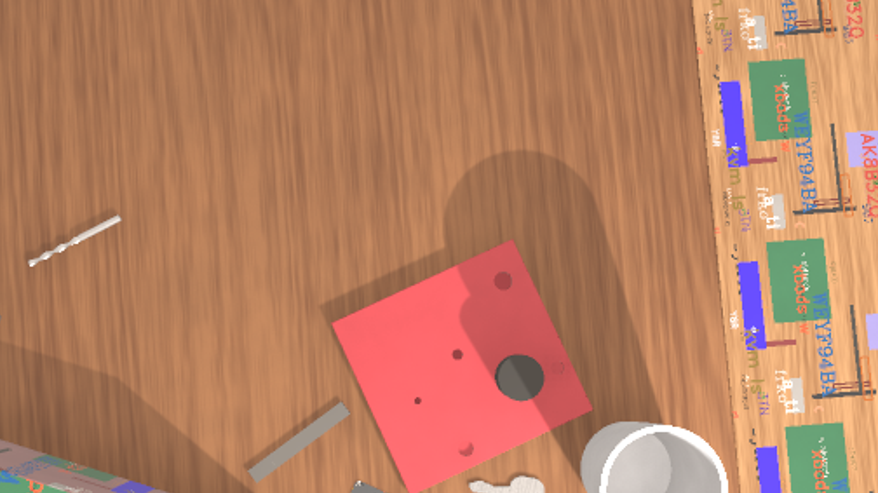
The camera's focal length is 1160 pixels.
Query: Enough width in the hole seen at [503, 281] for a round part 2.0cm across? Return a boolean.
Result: False
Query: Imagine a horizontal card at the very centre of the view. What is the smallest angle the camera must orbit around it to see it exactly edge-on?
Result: About 85°.
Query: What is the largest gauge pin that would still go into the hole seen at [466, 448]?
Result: About 1.1cm.
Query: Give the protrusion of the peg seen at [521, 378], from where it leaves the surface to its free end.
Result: About 3.3cm.
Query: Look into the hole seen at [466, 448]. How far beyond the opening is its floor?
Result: About 0.4cm.
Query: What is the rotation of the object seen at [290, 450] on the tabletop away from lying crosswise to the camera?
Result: About 37°.
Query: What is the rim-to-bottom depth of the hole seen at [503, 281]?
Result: About 0.8cm.
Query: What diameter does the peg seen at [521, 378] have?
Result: About 3.1cm.
